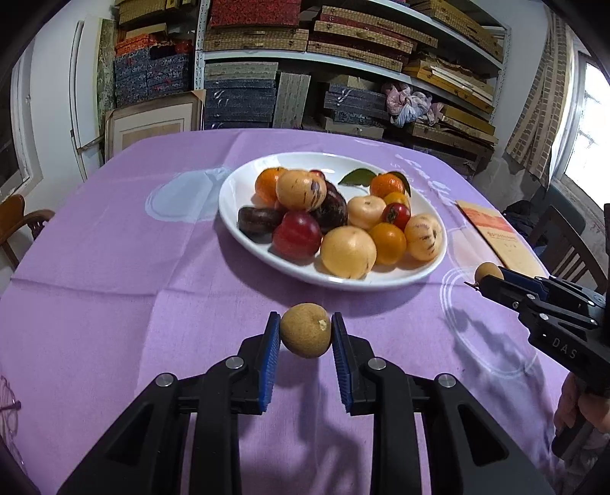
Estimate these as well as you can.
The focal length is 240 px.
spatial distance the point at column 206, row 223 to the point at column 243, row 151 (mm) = 237
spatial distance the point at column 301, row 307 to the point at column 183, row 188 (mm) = 281
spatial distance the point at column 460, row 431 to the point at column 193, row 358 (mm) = 157
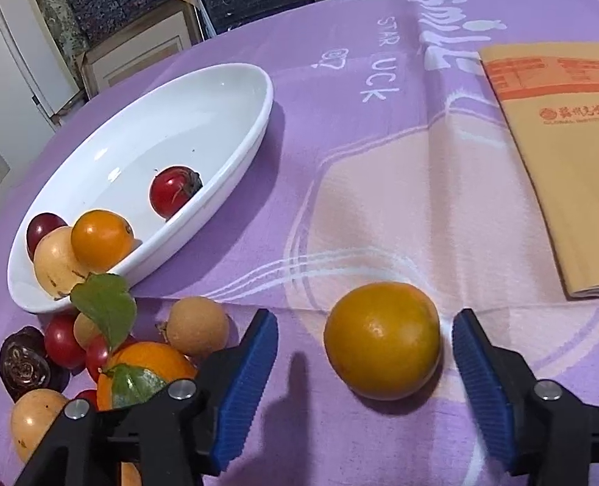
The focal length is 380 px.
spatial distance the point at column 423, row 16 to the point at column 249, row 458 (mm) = 384
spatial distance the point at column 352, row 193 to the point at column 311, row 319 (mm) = 71
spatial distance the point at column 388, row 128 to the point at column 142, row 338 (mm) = 184
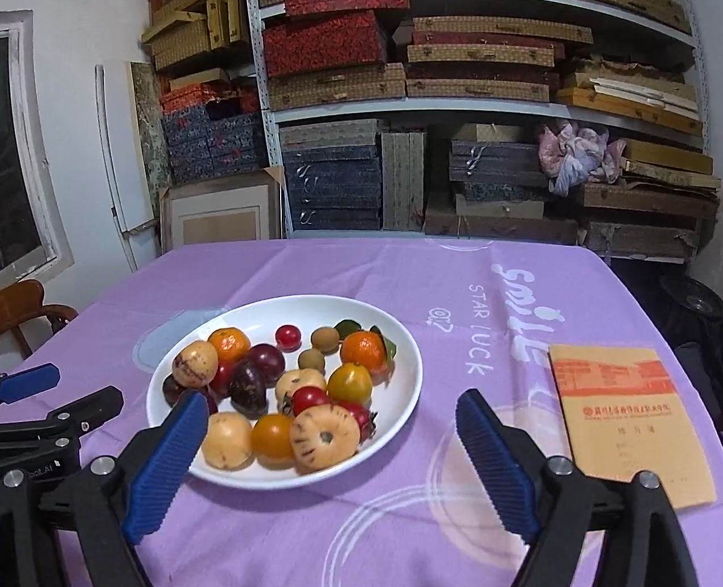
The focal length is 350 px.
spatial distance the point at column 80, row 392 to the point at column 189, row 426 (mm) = 371
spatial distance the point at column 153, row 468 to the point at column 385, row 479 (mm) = 201
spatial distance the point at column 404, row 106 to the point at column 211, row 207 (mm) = 887
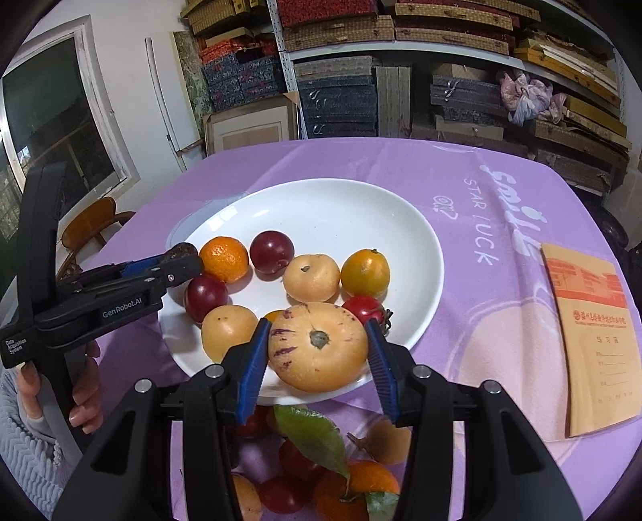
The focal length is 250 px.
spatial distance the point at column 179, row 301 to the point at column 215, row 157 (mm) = 552
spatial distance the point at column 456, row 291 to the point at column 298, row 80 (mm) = 1284
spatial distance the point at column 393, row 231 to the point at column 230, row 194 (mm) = 293
